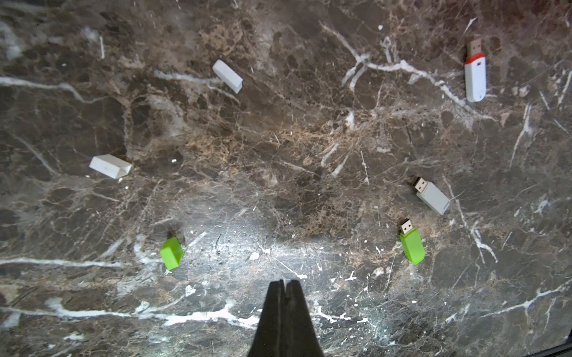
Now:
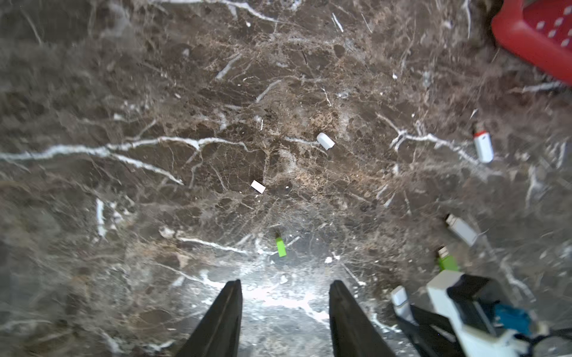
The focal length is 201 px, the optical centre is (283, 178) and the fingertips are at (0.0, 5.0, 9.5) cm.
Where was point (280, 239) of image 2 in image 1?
[175, 239]
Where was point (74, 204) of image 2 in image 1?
out of view
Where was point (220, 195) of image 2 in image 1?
[47, 184]
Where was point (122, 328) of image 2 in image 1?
out of view
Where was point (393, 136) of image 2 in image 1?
[348, 64]
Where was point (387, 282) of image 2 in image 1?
[335, 269]
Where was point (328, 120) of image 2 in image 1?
[235, 36]
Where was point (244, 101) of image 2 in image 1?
out of view
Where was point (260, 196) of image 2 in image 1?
[126, 179]
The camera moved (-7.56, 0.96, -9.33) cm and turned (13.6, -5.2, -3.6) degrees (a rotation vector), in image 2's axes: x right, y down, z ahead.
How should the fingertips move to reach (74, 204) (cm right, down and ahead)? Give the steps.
Match in image 1: out of view, so can't triangulate
Depth by eye ≈ 22.0 cm
Right of the camera ≈ -23.1 cm
Down from the camera ≈ 2.7 cm
Offset = (right, down, depth) − fingertips = (-23.1, 2.7, 22.0) − (0.0, 5.0, 9.5) = (-23.1, -2.3, 12.5) cm
Would the fingertips close on that exact spot? no
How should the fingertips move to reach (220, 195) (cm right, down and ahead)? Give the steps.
Match in image 1: (47, 184)
Lens distortion: small
Corrected for the turn = (47, 184) rotated by (-13.6, 5.2, 3.6) degrees = (80, 217)
Parallax in x = 80 − 220 = -140 px
Pixels from centre = 80 − 283 = -203 px
Depth = (focal length × move right − pixels from centre × move ahead) / parallax = (201 × (-7.56) − (-203) × (-9.33)) / (-140) = (-1519.56 − 1893.99) / (-140) = -3413.55 / (-140) = 24.4 cm
Right of the camera ≈ -7.7 cm
Down from the camera ≈ 1.9 cm
Offset = (right, down, depth) − fingertips = (-7.7, 1.9, 24.4) − (0.0, 5.0, 9.5) = (-7.7, -3.1, 14.9) cm
Would the fingertips close on that exact spot? no
